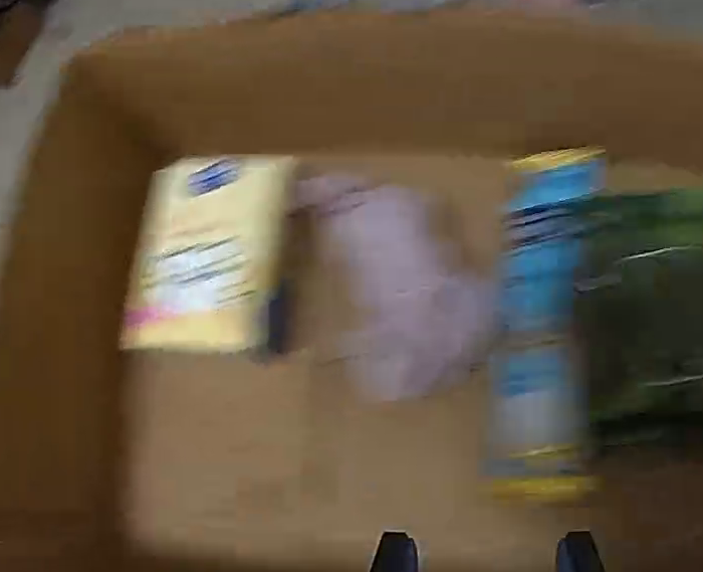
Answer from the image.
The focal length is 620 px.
Q1. Quick one: the blue packet nearer the lens than the spot at (223, 135)? (yes/no)
A1. yes

Q2. Who is nearer to the camera, the spot at (197, 214) or the green packet? Reply in plain English.
A2. The green packet, I think.

Q3. Do you have the yellow packet in sight? (yes/no)
A3. yes

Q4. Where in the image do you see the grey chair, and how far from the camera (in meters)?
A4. This photo doesn't show any grey chair.

